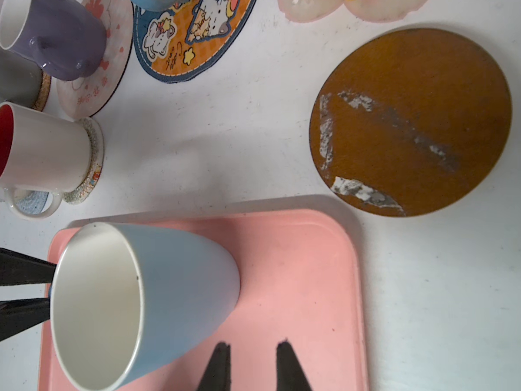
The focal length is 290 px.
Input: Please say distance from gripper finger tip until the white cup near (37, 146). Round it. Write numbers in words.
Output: thirty-two centimetres
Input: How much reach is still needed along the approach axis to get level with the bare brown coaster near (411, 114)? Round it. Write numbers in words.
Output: eleven centimetres
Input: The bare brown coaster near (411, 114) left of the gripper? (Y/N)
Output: N
